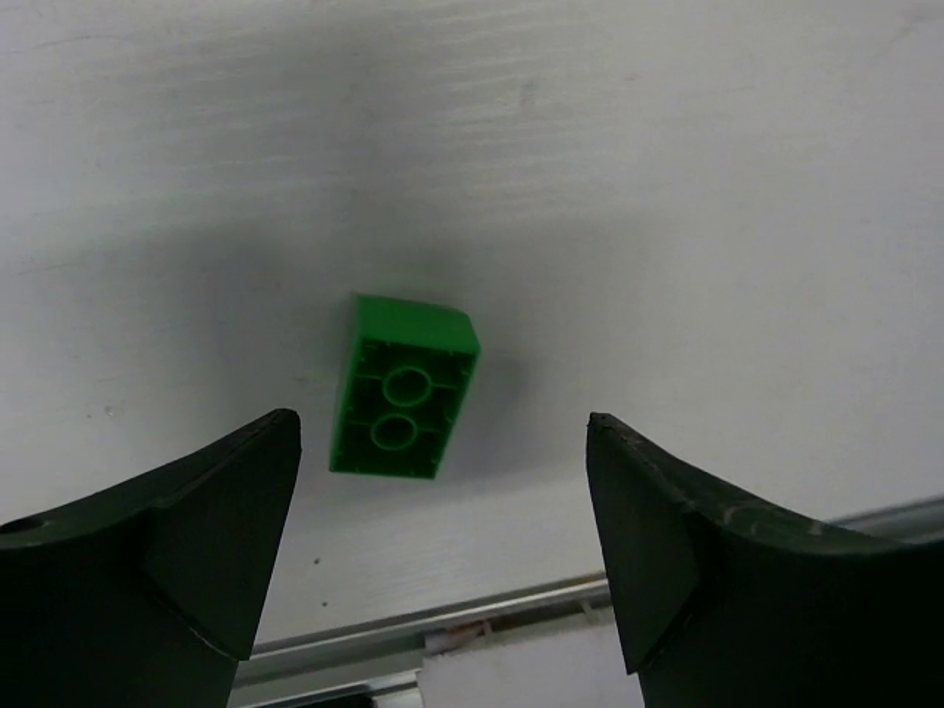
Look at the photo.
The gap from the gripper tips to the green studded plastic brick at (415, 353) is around 0.02 m.
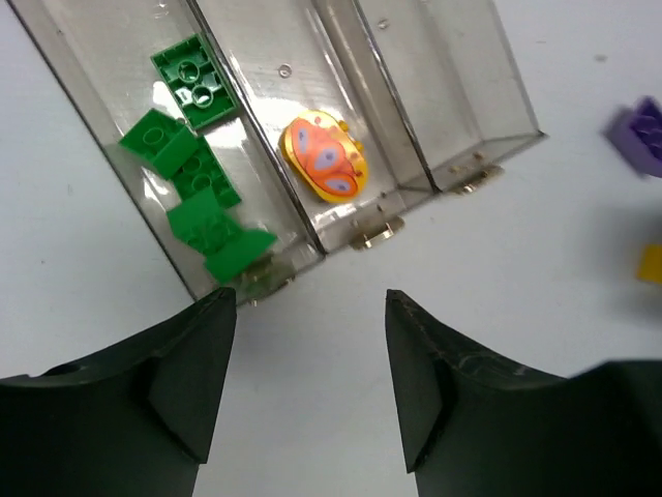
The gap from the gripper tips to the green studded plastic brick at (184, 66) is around 0.18 m.
